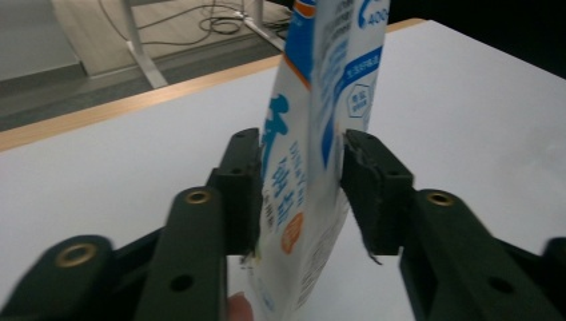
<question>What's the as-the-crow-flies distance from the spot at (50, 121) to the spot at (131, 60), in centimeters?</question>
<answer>143.9 cm</answer>
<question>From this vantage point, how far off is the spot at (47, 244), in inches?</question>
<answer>7.7 in</answer>
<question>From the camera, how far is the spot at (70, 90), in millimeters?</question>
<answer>1318 mm</answer>
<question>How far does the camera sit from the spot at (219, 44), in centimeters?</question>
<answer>174.4 cm</answer>
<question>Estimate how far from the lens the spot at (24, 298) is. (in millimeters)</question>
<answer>48 mm</answer>
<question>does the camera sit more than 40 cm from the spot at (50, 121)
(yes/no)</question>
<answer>no</answer>
